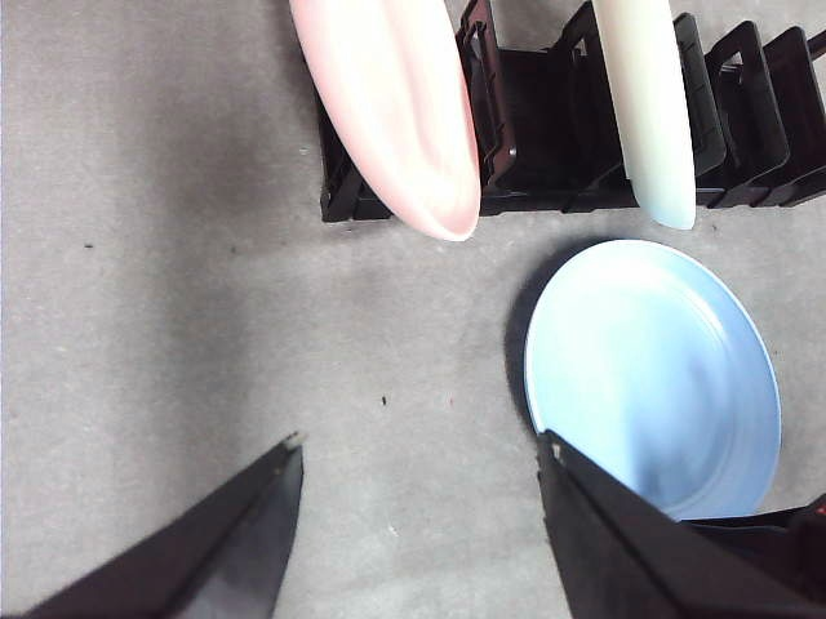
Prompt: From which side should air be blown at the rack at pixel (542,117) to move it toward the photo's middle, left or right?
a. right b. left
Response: a

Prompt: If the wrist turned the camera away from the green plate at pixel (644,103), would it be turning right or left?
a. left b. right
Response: a

